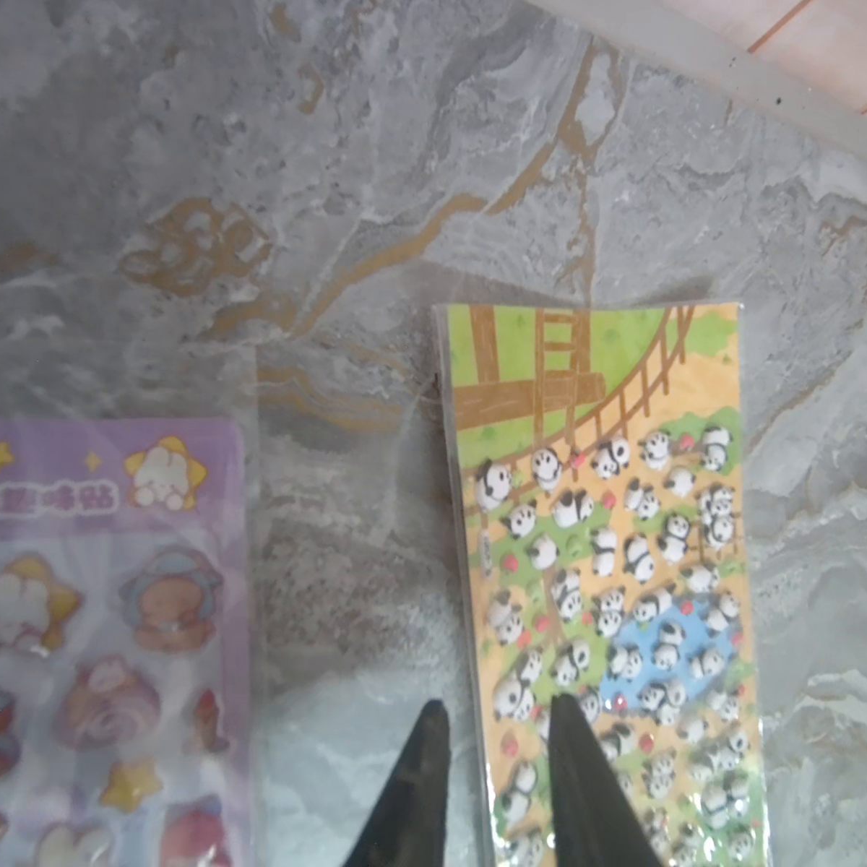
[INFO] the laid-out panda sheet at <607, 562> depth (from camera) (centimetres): 13.5
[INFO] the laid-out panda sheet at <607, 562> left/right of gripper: right
